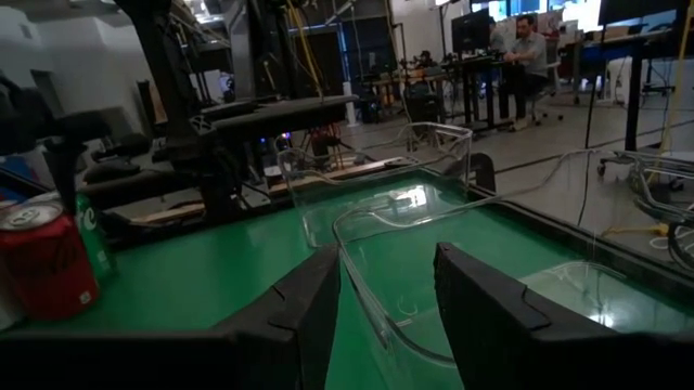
remaining gripper advance to the red can, in cm? A rough figure will do.
Answer:
23
Which direction, left or right, aligns the end effector with the red can?
Answer:
left
